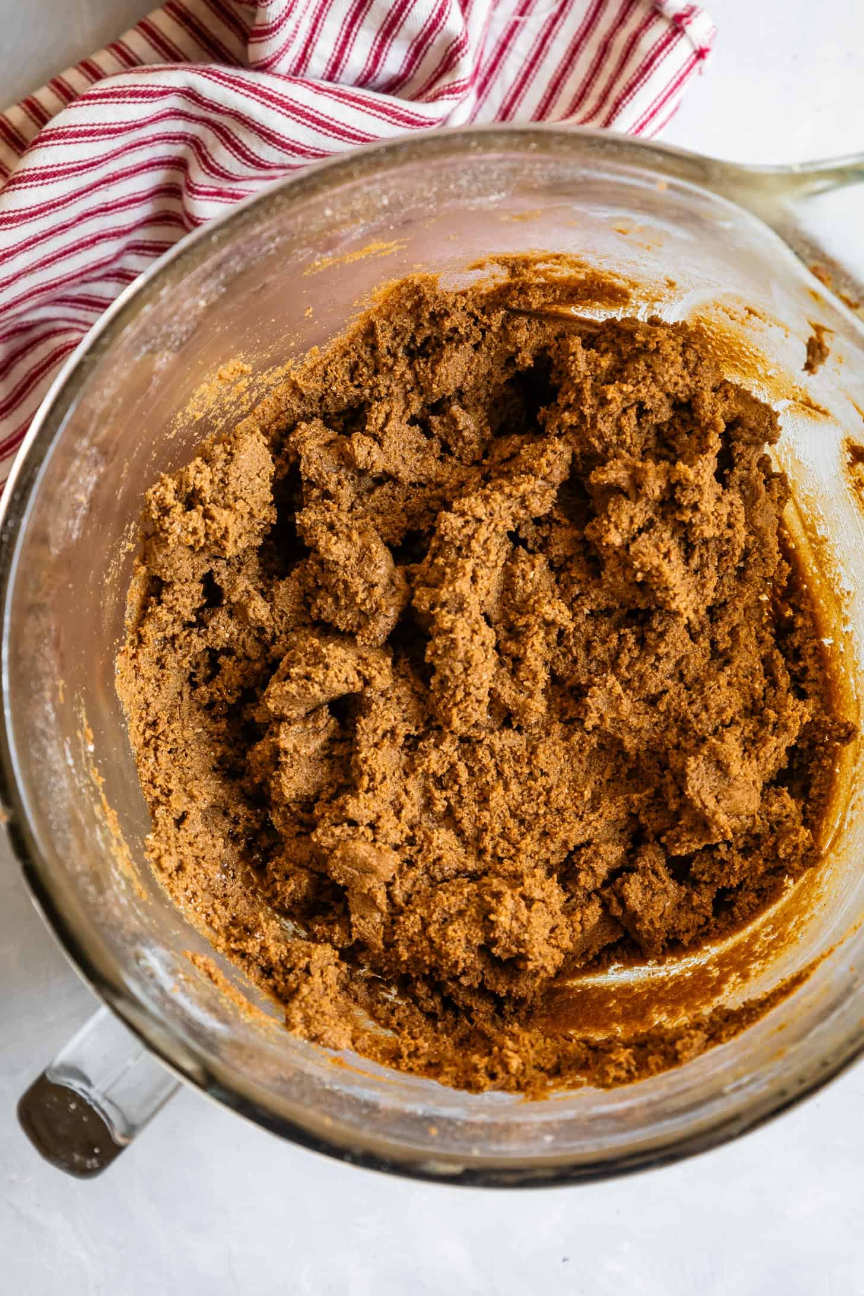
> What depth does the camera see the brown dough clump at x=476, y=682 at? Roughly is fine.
Roughly 359 millimeters
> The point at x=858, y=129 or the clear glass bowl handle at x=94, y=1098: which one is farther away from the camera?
The point at x=858, y=129
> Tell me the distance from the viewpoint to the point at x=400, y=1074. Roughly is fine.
Roughly 365 millimeters
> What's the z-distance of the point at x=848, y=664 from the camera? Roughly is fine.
Roughly 401 millimeters
